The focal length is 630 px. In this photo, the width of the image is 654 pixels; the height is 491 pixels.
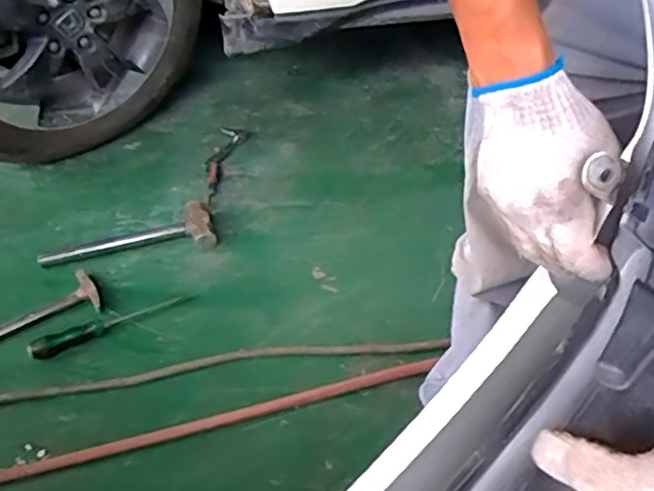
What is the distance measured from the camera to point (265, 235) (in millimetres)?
1256

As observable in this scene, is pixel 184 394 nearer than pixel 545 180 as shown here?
No

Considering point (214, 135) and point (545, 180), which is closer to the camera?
point (545, 180)

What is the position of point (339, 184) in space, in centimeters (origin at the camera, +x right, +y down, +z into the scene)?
(2.7, -13.5, 137.8)

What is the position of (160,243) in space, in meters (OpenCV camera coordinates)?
(-0.315, -0.007, 1.205)

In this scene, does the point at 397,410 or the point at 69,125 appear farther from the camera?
the point at 69,125

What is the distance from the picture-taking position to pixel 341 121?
1.508 meters

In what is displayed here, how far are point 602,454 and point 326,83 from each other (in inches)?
54.10

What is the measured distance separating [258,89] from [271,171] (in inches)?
13.01

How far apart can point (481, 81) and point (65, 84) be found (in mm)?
1110

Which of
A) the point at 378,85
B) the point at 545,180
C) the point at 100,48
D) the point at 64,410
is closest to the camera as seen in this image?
the point at 545,180

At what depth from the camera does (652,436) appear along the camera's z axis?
42.5cm

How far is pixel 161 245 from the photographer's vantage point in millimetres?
1202

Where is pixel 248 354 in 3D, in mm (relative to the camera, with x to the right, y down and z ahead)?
(-127, 173, 1052)

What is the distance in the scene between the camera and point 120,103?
54.48 inches

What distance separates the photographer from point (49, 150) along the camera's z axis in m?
1.288

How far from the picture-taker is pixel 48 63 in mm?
1185

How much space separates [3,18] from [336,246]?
72.0cm

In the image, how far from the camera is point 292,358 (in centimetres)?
104.8

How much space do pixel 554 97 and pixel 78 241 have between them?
3.359 ft

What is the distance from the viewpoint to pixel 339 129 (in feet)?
4.899

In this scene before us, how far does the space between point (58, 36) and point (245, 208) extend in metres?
0.492

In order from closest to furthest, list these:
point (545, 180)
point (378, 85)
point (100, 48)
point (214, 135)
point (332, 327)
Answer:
1. point (545, 180)
2. point (332, 327)
3. point (100, 48)
4. point (214, 135)
5. point (378, 85)
